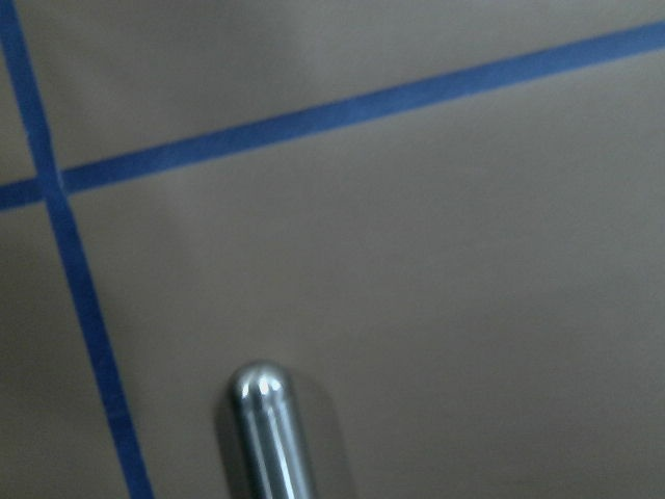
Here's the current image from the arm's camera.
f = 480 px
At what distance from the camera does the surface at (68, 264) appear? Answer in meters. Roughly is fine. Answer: Roughly 0.19 meters from the viewpoint.
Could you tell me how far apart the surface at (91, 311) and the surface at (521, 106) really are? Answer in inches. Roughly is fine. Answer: Roughly 7 inches in a straight line.
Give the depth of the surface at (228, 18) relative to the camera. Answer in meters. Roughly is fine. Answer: It's roughly 0.18 meters from the lens.
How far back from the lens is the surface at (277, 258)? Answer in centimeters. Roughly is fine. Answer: Maybe 18 centimeters.
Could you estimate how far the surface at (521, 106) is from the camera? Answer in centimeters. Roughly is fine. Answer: I'd estimate 17 centimeters.
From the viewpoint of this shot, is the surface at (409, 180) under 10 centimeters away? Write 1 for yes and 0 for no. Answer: 0
